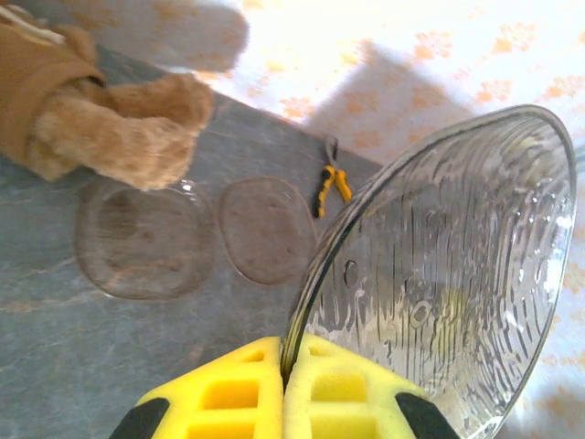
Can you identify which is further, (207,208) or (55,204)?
(207,208)

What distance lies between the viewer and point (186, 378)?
6.9 centimetres

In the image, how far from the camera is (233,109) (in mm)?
515

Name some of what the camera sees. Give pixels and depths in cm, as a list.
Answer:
- held plate [448,293]: 15.3 cm

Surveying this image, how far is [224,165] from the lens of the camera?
475 millimetres

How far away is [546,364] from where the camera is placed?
639mm

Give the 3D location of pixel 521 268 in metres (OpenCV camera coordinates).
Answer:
(0.112, 0.023, 0.171)

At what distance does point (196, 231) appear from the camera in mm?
423

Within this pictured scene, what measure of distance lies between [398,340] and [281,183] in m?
0.40

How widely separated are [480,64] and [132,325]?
0.52 metres

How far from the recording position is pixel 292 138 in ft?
1.85

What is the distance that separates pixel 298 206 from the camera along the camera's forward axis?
0.53 metres

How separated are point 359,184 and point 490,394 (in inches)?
18.52

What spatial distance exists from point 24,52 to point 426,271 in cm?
33.6

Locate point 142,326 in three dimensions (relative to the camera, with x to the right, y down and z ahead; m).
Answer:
(-0.146, 0.107, 0.358)

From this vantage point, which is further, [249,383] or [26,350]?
[26,350]

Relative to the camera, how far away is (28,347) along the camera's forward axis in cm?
30.3

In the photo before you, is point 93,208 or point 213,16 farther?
point 213,16
